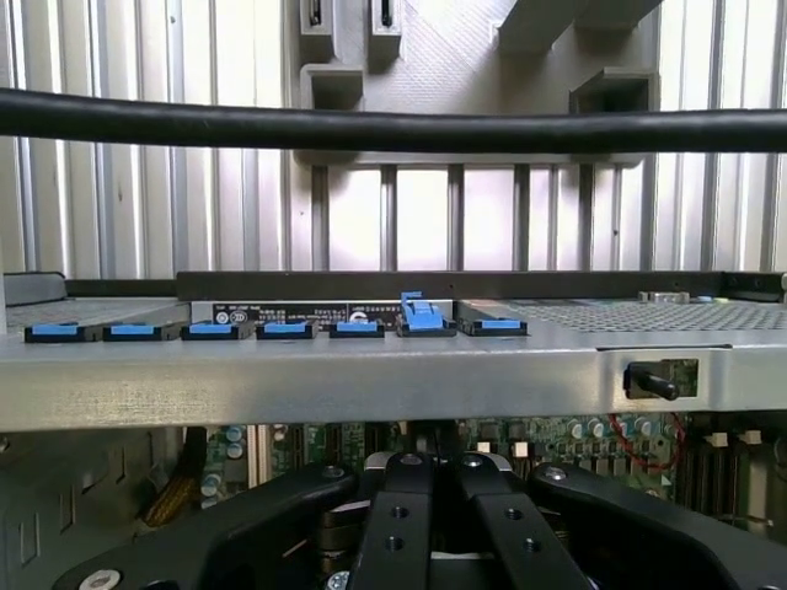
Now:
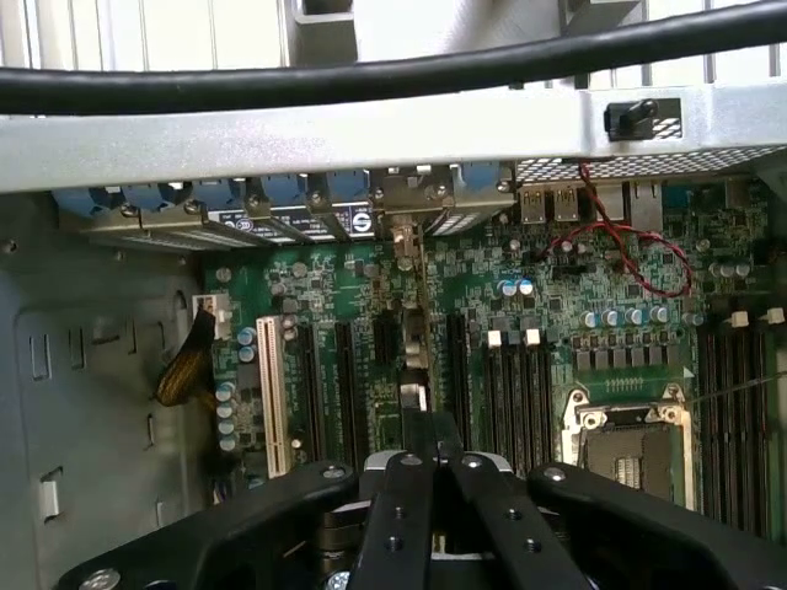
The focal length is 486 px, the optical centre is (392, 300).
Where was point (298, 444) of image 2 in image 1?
hidden
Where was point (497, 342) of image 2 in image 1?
[486, 454]
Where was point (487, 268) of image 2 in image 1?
hidden
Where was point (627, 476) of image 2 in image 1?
hidden
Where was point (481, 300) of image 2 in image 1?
hidden
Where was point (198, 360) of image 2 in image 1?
[189, 489]
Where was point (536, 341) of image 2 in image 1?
[524, 453]
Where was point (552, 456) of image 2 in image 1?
hidden
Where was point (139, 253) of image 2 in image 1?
hidden
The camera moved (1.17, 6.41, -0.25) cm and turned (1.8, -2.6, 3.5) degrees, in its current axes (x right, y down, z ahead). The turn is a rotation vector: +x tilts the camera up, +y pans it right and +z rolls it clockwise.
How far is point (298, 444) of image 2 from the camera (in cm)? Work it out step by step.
Same point in image 1: hidden, so can't triangulate
Estimated depth ≈ 26.4 cm
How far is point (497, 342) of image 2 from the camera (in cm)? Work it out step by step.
Same point in image 1: (486, 454)
Lens distortion: small
Without the rotation = (486, 454) rotated by (-1.8, 2.6, -3.5) degrees = (520, 466)
Parallax in y = 466 - 342 = 124 px
Pixels from centre = 466 - 300 = 166 px
Depth = (focal length × move down - pixels from centre × move ahead) / parallax = (486 × 6.41 - 166 × (-0.25)) / 124 = (3115.26 - (-41.5)) / 124 = 3156.76 / 124 = 25.5 cm
